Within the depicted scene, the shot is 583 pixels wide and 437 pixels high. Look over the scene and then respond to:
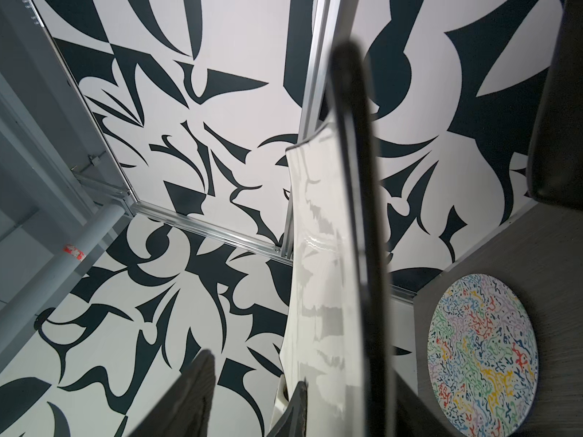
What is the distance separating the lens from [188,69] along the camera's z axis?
0.45m

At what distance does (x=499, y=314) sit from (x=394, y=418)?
18.71 inches

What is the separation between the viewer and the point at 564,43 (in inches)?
6.57

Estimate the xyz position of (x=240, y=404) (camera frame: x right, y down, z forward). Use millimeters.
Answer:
(-120, 408, 566)

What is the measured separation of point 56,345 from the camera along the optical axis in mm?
584

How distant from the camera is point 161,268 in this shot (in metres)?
0.73

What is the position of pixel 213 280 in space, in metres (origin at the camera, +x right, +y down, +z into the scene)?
(-0.236, 0.174, 0.732)

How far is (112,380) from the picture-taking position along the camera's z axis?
1.831 feet

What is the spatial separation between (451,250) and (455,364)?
0.23m

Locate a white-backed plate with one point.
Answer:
(319,295)

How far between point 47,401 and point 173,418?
0.76m

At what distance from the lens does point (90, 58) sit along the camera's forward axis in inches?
19.12

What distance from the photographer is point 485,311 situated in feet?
1.43

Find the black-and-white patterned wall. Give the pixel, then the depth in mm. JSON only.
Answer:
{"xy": [182, 170], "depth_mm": 657}

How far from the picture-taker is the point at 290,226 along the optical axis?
0.66 metres

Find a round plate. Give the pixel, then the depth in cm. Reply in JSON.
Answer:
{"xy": [481, 363], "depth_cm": 41.6}

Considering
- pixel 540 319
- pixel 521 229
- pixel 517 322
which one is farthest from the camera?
pixel 521 229

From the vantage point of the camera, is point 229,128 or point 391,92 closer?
point 391,92

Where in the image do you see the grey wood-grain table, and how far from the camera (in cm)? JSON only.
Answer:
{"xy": [579, 265], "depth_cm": 32.0}

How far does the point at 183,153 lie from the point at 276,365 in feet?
1.82

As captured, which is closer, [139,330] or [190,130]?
[190,130]
